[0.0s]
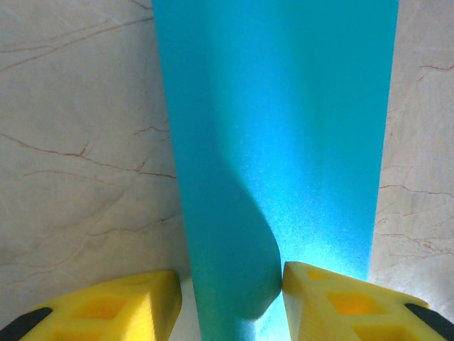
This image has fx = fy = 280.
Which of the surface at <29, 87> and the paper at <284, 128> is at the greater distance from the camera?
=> paper at <284, 128>
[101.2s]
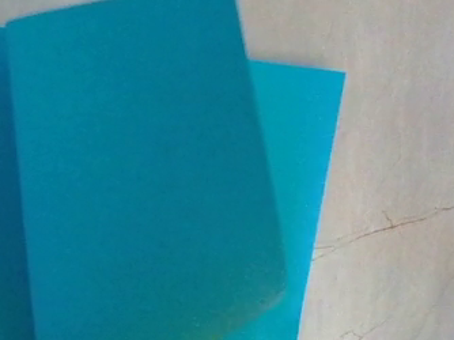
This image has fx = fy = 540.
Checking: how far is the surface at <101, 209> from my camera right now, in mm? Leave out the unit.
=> 62
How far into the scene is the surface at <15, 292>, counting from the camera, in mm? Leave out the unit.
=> 62
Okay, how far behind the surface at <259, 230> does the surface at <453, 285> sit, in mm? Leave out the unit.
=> 95
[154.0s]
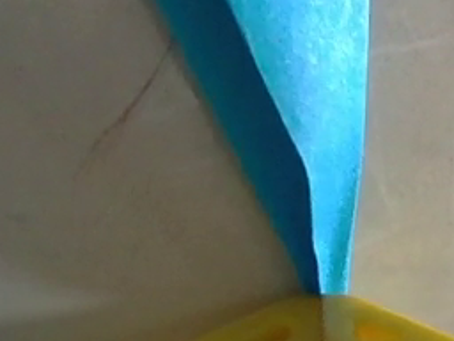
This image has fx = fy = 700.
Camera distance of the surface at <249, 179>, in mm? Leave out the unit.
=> 87
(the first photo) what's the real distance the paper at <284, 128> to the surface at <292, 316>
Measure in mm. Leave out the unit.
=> 55
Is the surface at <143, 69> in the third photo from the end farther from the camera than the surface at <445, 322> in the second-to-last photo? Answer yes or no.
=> no
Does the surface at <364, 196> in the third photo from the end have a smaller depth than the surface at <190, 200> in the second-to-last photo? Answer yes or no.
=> no
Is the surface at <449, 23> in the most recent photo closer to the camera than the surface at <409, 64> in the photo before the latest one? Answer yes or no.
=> yes
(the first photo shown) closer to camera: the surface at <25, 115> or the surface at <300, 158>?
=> surface at <25, 115>
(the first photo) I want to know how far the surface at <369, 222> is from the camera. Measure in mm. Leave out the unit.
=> 114
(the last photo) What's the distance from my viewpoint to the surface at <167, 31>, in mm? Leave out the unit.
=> 76
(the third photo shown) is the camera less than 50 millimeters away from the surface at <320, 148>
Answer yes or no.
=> no
